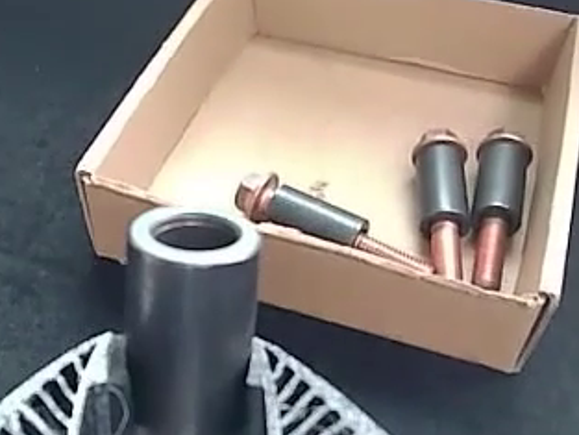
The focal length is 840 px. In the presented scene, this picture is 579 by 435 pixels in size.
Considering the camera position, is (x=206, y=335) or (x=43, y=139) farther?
(x=43, y=139)

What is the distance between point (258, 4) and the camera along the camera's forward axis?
388mm

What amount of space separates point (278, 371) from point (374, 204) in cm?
20.8

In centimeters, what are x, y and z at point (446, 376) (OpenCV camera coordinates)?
(5.3, 5.4, 29.4)

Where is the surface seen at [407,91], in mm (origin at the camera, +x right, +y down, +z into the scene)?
(52, -55, 378)

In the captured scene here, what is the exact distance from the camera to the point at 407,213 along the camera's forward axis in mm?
328

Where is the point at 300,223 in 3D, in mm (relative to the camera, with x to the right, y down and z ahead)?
(4, 2, 307)

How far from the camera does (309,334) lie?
0.303 m

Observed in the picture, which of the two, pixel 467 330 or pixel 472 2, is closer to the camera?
pixel 467 330

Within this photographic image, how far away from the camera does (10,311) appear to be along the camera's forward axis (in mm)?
298

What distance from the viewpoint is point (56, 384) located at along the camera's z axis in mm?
119

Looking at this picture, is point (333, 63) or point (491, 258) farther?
point (333, 63)

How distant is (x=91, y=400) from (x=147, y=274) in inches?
0.76

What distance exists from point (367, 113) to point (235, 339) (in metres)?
0.255

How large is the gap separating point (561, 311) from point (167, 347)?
22.5cm

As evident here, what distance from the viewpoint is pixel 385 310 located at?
280mm

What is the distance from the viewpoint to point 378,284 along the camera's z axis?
0.889 feet

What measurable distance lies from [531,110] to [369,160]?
78 mm

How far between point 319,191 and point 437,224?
49mm

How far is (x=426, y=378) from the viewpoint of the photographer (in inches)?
11.56

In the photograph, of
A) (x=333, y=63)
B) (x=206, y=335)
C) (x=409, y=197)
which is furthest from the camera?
(x=333, y=63)

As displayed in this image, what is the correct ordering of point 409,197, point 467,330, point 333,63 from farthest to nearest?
point 333,63, point 409,197, point 467,330

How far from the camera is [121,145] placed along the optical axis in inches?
11.60
